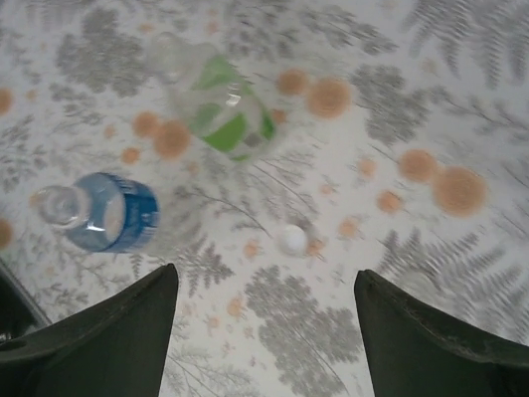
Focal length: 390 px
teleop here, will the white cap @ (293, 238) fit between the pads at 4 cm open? Yes.
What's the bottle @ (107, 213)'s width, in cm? Approximately 6.0 cm.
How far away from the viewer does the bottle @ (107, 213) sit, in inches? Approximately 11.4 in.
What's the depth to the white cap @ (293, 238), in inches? Approximately 14.5 in.
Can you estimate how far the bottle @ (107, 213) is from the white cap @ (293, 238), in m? Approximately 0.165 m.
